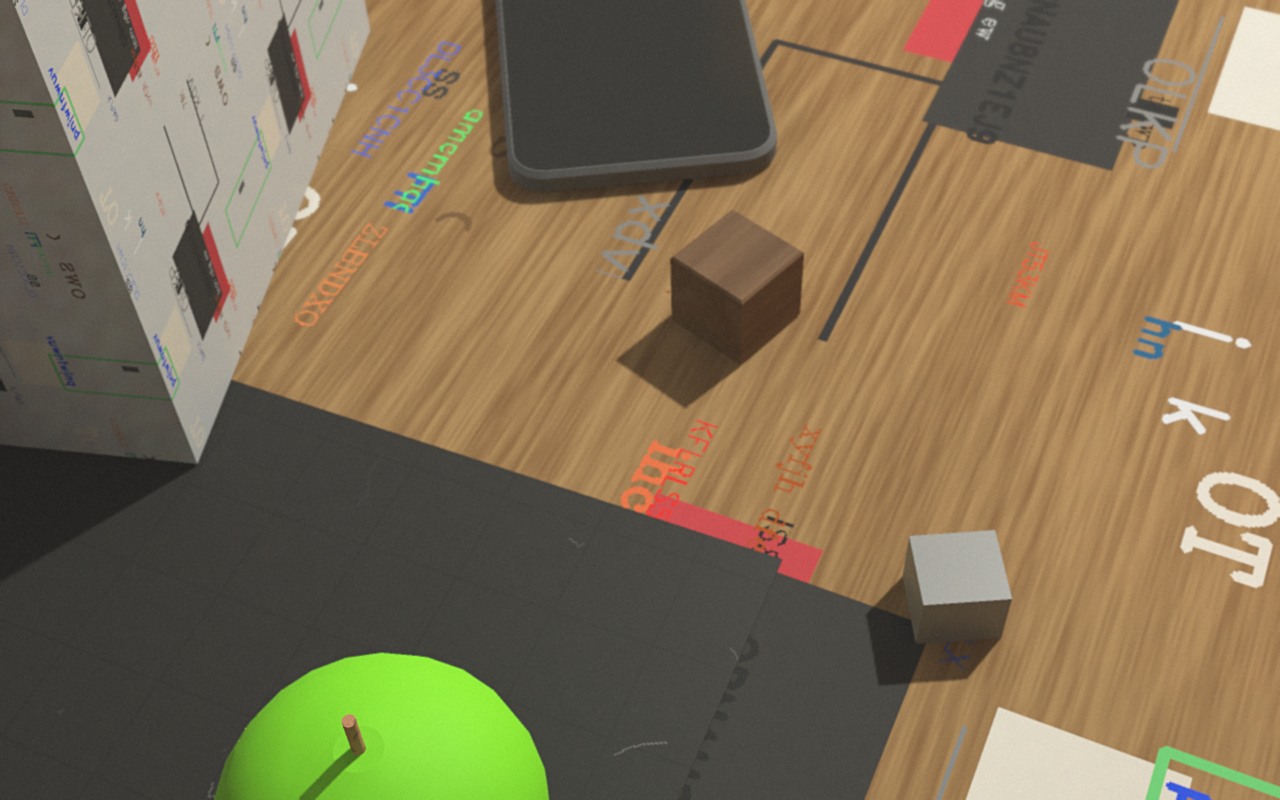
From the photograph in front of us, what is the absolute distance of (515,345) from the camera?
1.370 ft

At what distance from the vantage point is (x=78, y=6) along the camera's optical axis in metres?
0.31

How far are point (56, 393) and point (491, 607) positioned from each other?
0.379ft

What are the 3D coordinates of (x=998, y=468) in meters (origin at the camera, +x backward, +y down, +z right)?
(-0.387, 0.016, 0.086)

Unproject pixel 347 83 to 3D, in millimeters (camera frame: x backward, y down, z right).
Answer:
(-484, -95, -88)

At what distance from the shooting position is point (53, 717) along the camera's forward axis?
1.152 feet

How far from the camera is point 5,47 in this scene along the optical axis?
0.977ft

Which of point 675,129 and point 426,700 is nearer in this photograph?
point 426,700

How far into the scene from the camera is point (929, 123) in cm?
46.8

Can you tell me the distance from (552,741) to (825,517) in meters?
0.09

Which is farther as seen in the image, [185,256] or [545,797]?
[185,256]

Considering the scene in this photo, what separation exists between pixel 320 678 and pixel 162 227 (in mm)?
122

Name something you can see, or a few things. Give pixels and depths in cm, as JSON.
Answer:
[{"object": "cube", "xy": [736, 286], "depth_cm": 39.6}]

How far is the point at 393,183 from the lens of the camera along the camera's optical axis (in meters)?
0.46

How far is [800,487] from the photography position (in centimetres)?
38.6

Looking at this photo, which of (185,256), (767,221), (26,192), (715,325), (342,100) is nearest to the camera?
(26,192)

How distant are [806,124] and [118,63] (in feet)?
0.68

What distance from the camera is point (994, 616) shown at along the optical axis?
13.79 inches
